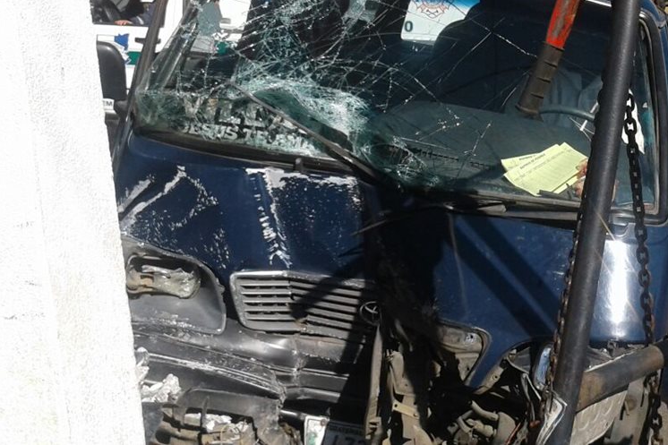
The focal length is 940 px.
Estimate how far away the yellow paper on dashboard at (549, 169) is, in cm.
307.2
